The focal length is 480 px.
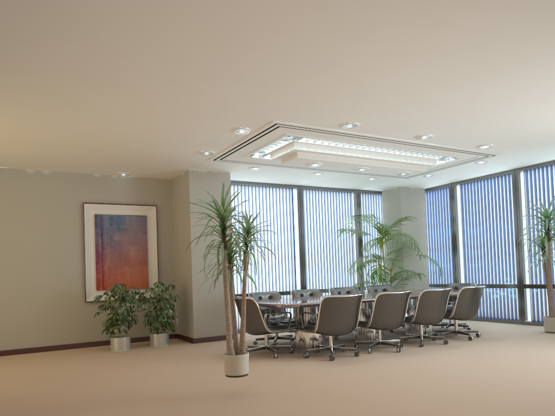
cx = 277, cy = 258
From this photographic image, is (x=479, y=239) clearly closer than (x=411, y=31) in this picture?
No

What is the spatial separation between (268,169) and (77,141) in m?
3.35

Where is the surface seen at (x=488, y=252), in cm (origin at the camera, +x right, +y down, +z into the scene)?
(445, -13, 1007)

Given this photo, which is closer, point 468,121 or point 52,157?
point 468,121

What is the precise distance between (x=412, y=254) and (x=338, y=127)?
5537 mm

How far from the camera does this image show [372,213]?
37.5ft

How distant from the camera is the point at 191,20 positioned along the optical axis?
138 inches

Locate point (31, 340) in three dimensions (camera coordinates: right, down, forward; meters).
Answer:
(-4.05, 1.35, 7.87)

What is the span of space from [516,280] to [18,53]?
29.8 feet

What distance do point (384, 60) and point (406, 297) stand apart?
3491 millimetres

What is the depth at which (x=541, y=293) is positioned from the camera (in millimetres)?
9100

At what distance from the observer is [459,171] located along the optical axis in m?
9.40

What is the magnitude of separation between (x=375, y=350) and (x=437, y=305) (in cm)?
115

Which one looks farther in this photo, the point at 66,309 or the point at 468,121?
the point at 66,309

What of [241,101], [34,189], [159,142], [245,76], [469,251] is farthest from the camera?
[469,251]

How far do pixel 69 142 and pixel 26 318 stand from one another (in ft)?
10.4

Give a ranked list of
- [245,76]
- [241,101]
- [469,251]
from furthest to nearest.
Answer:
[469,251]
[241,101]
[245,76]

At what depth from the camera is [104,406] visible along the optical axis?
14.4 ft

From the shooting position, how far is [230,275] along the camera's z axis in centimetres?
449

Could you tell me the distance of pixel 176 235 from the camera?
901 cm

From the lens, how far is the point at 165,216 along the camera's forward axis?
9.08m

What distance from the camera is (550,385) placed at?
456 cm

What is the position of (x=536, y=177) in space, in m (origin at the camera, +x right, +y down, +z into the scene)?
(4.94, -1.54, 9.11)
